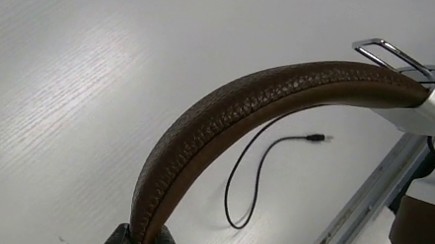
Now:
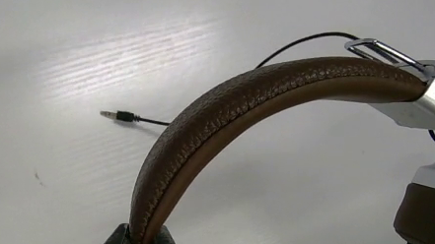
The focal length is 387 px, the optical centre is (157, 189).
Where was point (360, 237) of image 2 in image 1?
[342, 171]
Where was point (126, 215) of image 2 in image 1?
hidden
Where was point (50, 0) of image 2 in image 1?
[7, 87]
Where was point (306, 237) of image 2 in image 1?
[299, 191]
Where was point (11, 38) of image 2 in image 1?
out of view
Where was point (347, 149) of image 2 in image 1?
hidden
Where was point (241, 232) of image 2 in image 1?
[246, 210]
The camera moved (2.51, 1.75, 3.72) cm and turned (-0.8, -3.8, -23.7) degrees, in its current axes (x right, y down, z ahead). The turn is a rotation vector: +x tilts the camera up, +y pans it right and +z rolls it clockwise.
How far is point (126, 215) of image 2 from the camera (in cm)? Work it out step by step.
Match in image 1: hidden, so can't triangulate
Depth by eye: about 33.8 cm
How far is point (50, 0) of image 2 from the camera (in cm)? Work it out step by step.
Match in image 1: (7, 87)
Lens distortion: small
Corrected for the turn = (7, 87) rotated by (0.8, 3.8, 23.7) degrees = (88, 37)
Shift in x = 88 - 50 = 38 px
Pixels from centre = 88 - 157 = -69 px
Depth = (focal length * move right - pixels from centre * move ahead) / shift = (387 * 2.51 - (-69) * 3.72) / 38 = (971.37 - (-256.68)) / 38 = 1228.05 / 38 = 32.3 cm
